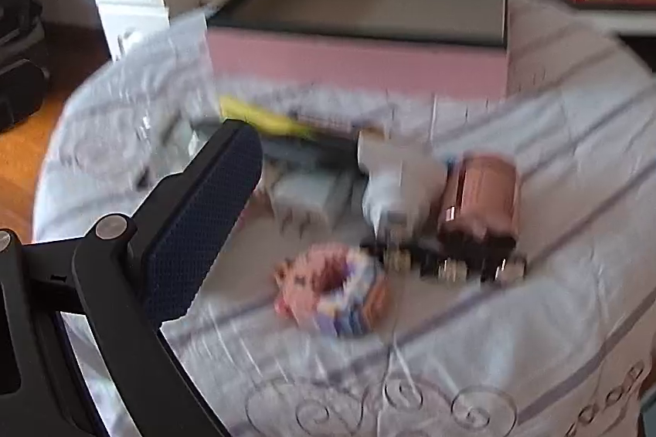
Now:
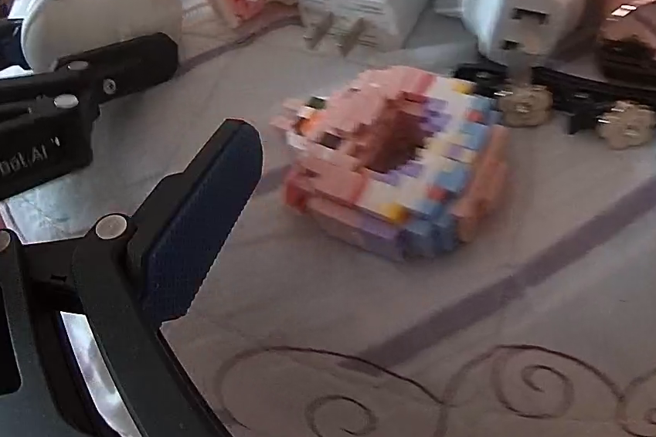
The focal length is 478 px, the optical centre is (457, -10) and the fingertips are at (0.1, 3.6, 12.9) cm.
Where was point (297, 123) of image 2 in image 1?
[280, 272]
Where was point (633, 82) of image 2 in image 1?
[457, 251]
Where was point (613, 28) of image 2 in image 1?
[445, 225]
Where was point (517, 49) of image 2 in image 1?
[392, 235]
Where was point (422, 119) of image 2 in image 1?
[344, 269]
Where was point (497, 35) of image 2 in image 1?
[381, 228]
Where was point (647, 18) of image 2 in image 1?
[465, 218]
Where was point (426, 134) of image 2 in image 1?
[346, 276]
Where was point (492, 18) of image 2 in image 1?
[377, 220]
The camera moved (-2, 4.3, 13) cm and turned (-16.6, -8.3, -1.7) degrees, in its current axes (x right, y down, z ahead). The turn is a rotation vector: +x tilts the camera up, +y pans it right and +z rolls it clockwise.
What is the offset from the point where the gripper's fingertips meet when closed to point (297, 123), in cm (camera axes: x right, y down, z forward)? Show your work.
Match in image 1: (280, 272)
Lens distortion: too large to triangulate
Depth ≈ 12.5 cm
Right of the camera ≈ -4.5 cm
Down from the camera ≈ 3.7 cm
From the fingertips = (right, down, depth) - fingertips = (-4.5, 3.7, 12.5) - (0.1, 3.6, 12.9) = (-4.6, 0.1, -0.4) cm
Between the fingers? maybe
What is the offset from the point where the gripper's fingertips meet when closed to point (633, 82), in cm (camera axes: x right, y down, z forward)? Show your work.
Match in image 1: (457, 251)
Lens distortion: too large to triangulate
Depth ≈ 13.8 cm
Right of the camera ≈ 5.4 cm
Down from the camera ≈ 2.8 cm
From the fingertips = (right, down, depth) - fingertips = (5.4, 2.8, 13.8) - (0.1, 3.6, 12.9) = (5.3, -0.8, 0.9) cm
Between the fingers? no
